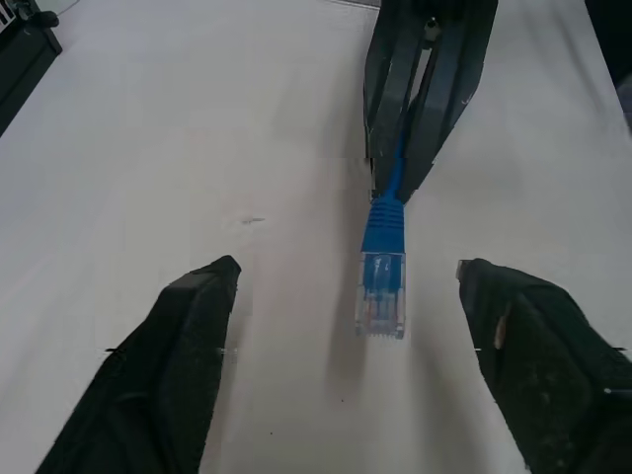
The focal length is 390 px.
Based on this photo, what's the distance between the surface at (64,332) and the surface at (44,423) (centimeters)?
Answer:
3.1 cm
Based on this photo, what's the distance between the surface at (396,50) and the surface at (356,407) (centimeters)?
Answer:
10.9 cm
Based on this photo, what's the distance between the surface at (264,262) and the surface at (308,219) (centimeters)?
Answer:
2.7 cm
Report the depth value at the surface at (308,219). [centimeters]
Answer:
16.5 cm
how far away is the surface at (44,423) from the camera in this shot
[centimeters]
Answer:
12.3 cm
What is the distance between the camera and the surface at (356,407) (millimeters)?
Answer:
122 mm
